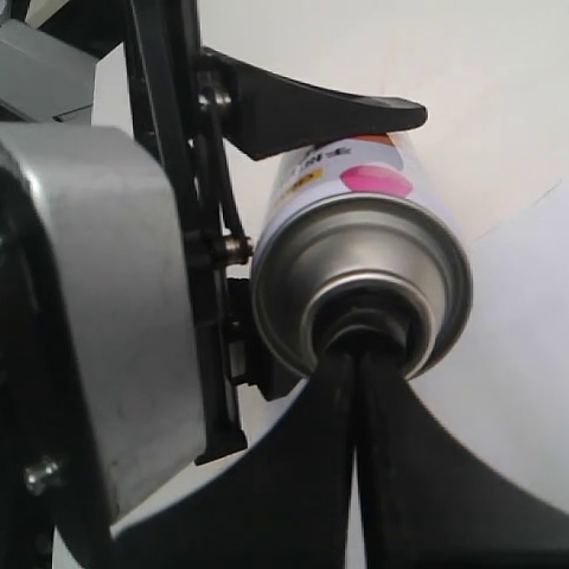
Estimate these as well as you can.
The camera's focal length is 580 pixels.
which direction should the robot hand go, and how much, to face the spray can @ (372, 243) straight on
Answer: 4 mm to the right, 30 mm up
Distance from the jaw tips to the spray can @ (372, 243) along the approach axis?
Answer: 26 mm
